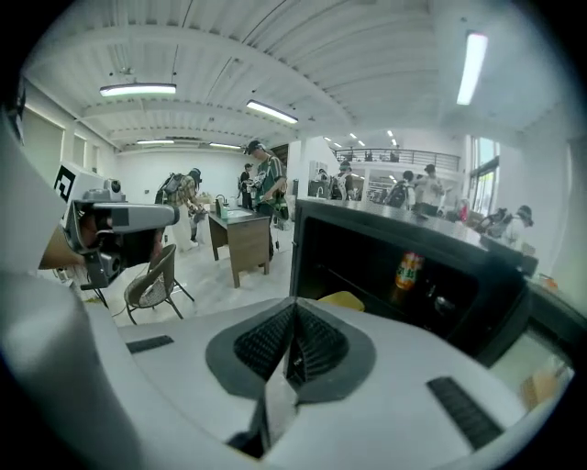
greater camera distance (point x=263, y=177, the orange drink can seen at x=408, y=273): Point x=263, y=177
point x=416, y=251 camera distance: 14 centimeters
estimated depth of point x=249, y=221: 128 centimeters
